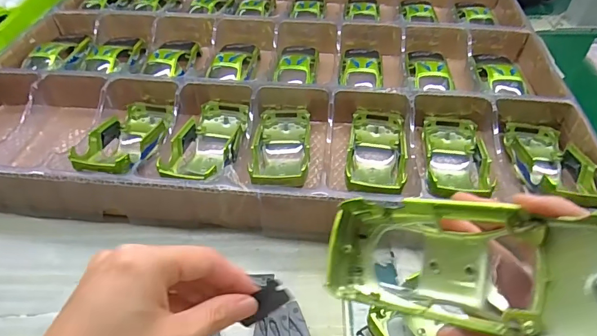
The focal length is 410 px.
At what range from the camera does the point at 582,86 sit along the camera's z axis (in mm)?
935

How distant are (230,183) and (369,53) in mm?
288

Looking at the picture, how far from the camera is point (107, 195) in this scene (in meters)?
0.35

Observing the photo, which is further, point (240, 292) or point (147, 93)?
point (147, 93)

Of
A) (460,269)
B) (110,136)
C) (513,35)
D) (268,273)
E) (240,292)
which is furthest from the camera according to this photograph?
(513,35)

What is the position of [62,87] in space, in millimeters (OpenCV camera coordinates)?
(-267, -91, 468)

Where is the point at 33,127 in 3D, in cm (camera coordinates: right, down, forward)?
(-28.9, -4.4, 45.2)

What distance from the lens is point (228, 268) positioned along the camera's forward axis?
222mm

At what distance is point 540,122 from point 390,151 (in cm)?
16.4

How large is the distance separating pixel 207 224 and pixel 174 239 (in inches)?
1.26

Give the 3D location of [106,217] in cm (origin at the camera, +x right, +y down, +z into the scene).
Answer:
(-17.3, 4.5, 37.3)

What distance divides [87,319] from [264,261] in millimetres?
177

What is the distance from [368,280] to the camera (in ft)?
0.74

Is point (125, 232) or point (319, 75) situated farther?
point (319, 75)

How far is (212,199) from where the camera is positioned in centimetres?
33.8

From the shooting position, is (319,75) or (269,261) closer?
(269,261)

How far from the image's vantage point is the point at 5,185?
360mm

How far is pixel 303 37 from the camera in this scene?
1.813 ft

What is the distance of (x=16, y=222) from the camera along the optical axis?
0.38 m

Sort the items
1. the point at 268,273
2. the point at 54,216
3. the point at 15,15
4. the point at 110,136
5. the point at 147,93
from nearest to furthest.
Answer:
1. the point at 268,273
2. the point at 54,216
3. the point at 110,136
4. the point at 147,93
5. the point at 15,15

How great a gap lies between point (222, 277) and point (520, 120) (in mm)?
361

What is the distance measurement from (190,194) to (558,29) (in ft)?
2.02

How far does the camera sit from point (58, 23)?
1.920 feet
